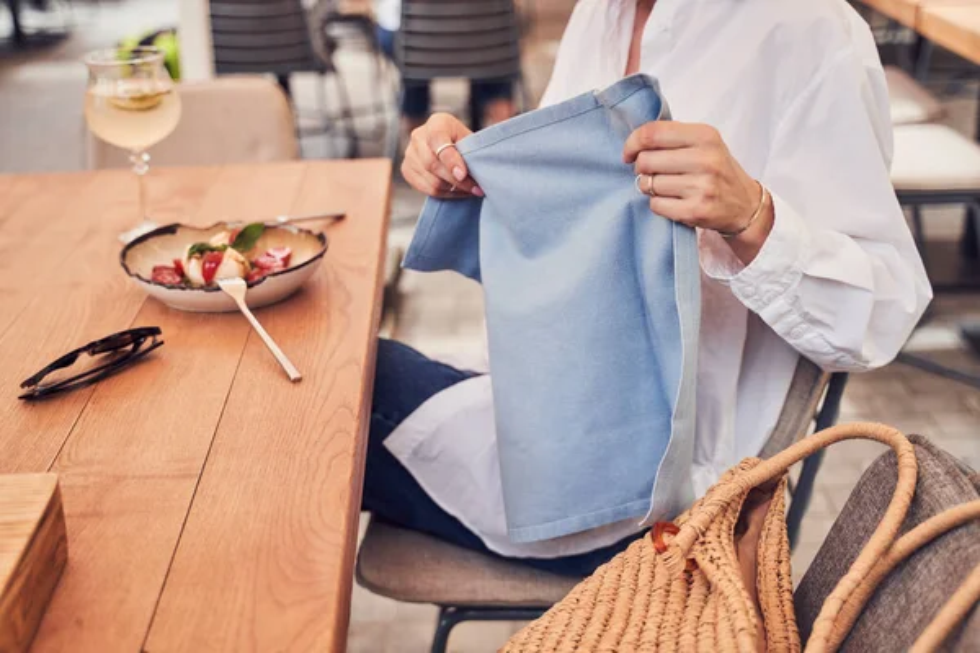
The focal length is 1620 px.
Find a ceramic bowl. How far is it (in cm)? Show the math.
Pixel: (213, 294)
Endpoints: (123, 266), (319, 263)
Span in the image = sqrt((319 - 123)^2 + (266 - 263)^2) = 196 px
True span ≈ 19.8 cm
Depth = focal length * true span / span in the image = 1620 * 19.8 / 196 = 163.7 cm
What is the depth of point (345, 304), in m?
1.593
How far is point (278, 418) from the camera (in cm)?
136.9
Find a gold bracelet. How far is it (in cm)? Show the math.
Pixel: (752, 217)
Endpoints: (730, 237), (768, 190)
Span in the image = sqrt((768 - 730)^2 + (237 - 190)^2) = 60 px
True span ≈ 5.3 cm
Depth = focal length * true span / span in the image = 1620 * 5.3 / 60 = 143.1 cm
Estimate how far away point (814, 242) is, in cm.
143.8
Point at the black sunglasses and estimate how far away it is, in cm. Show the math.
Pixel: (113, 364)
Endpoints: (20, 395), (162, 332)
Span in the image = sqrt((162 - 20)^2 + (395 - 332)^2) = 155 px
True span ≈ 14.0 cm
Depth = focal length * true span / span in the image = 1620 * 14.0 / 155 = 146.3 cm
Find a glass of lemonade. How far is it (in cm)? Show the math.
Pixel: (131, 105)
Endpoints: (121, 49), (147, 221)
Span in the image = sqrt((147 - 121)^2 + (221 - 49)^2) = 174 px
True span ≈ 19.5 cm
Depth = focal length * true span / span in the image = 1620 * 19.5 / 174 = 181.6 cm
